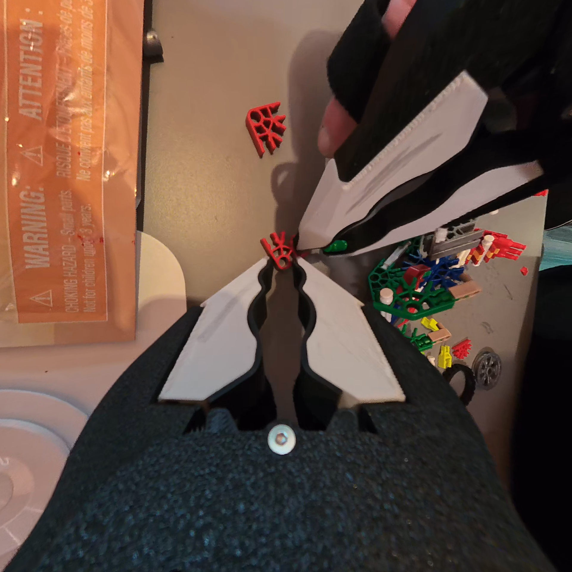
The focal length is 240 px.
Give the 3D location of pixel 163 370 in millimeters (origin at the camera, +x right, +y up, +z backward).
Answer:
(-36, -25, -70)

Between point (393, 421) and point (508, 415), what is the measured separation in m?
0.335

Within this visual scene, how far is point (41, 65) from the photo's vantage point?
0.092 m

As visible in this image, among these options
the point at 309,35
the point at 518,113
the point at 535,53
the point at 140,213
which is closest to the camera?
the point at 535,53

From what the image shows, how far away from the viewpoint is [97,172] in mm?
102

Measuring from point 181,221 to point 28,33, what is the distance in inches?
3.27

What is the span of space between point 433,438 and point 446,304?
0.082 m

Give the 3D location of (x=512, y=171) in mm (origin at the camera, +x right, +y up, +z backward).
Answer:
(84, 42, -89)

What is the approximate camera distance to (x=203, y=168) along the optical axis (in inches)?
5.33

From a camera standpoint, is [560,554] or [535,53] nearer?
[535,53]

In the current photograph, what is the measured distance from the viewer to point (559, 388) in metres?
0.248

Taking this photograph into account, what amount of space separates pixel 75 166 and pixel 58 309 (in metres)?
0.062

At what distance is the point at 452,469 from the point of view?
0.164 ft

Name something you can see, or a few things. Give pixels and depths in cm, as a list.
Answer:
- small red toy connector [281,251]: 15.4 cm
- orange plastic bag [65,161]: 9.8 cm
- grey wheel [488,368]: 24.5 cm
- green rod [335,246]: 13.4 cm

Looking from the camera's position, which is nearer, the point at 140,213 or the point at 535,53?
the point at 535,53

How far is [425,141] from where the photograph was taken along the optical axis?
75 millimetres

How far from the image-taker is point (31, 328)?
0.105 m

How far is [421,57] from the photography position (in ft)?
0.178
